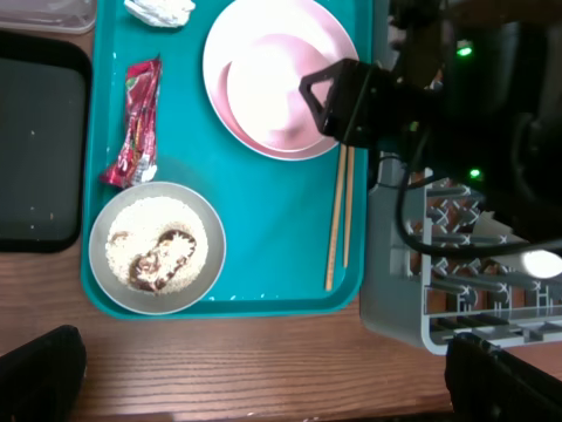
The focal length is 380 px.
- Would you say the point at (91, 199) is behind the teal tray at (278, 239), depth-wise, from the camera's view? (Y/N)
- N
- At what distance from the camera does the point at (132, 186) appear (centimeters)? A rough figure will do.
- 33 cm
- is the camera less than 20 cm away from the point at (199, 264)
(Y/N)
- N
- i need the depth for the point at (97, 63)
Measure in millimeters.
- 351 mm
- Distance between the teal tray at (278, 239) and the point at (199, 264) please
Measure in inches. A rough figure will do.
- 4 in
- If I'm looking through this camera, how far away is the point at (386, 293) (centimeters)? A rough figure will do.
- 42 cm
